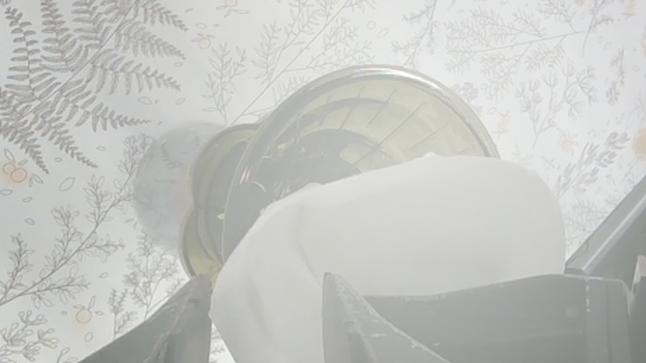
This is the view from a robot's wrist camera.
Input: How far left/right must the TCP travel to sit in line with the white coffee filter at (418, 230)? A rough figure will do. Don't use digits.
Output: Right fifty-two millimetres
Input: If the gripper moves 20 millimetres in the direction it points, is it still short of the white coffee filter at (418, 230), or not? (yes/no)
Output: Yes
